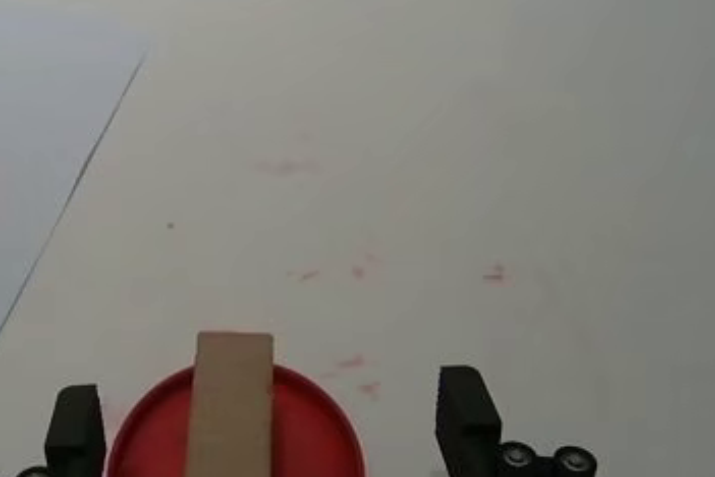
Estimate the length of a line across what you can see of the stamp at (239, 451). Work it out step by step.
Actual span ≈ 2.0 cm
Edge pixels: (187, 450), (272, 452)
Span in pixels = √((272 − 187)² + (452 − 450)²) = 85 px
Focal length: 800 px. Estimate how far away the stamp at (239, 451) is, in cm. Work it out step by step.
Depth = focal length × actual span / span in pixels = 800 × 2.0 / 85 = 18.8 cm
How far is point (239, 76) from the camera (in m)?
0.329
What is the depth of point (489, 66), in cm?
33.7
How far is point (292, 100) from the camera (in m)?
0.320
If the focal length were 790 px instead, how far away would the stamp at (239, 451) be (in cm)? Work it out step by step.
Depth = focal length × actual span / span in pixels = 790 × 2.0 / 85 = 18.6 cm
